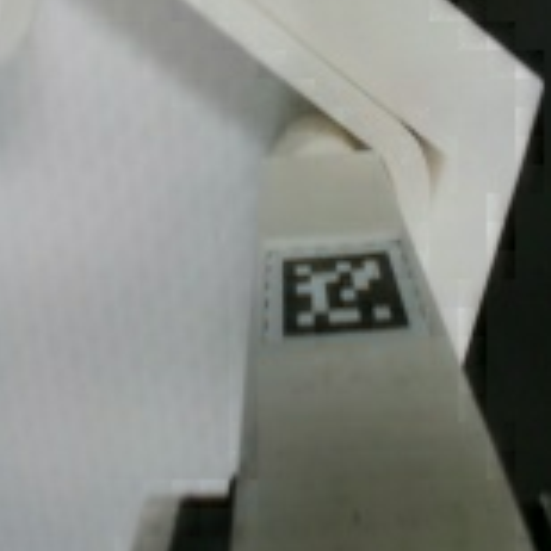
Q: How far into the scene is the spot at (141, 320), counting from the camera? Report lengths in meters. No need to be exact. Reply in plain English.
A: The range from the camera to the spot at (141, 320) is 0.18 meters.
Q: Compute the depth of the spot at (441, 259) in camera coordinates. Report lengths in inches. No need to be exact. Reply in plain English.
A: From where the picture was taken, the spot at (441, 259) is about 6 inches away.
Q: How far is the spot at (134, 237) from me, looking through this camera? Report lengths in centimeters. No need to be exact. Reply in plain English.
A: From where the picture was taken, the spot at (134, 237) is about 18 centimeters away.
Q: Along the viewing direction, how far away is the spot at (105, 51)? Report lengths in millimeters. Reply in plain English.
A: The estimated depth of the spot at (105, 51) from the camera is 167 millimeters.
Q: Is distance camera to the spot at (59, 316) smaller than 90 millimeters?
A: No.
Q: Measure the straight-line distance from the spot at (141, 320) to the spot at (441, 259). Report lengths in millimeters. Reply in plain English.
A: The real-world distance between the spot at (141, 320) and the spot at (441, 259) is approximately 93 millimeters.
